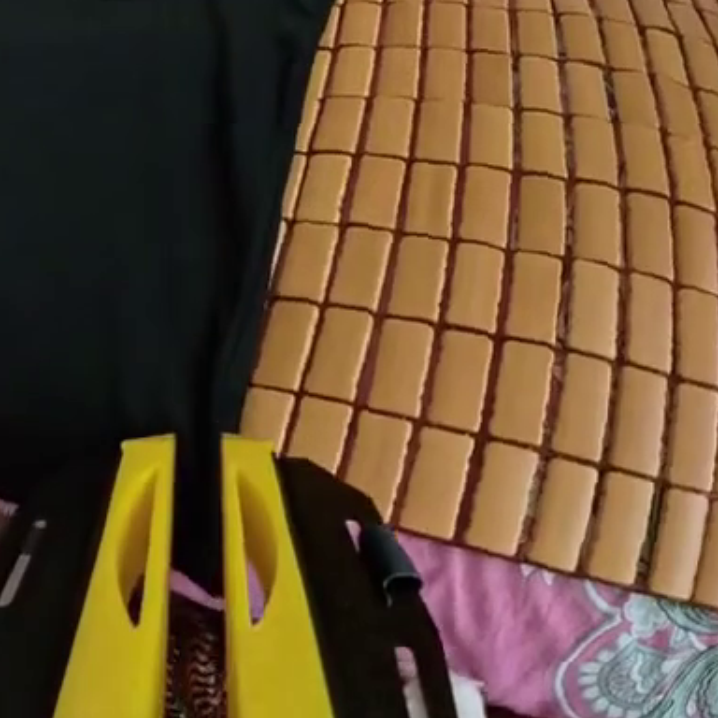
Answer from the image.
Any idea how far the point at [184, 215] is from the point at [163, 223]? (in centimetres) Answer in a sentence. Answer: Measured in 3D, the distance from the point at [184, 215] to the point at [163, 223] is 1.2 cm.
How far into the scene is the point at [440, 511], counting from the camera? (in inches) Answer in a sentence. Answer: In camera coordinates, the point at [440, 511] has a depth of 7.9 in.
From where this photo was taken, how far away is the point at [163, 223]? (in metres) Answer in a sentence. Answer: The depth of the point at [163, 223] is 0.258 m.
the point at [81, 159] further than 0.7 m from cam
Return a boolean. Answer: false
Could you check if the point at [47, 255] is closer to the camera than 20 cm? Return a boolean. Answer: false
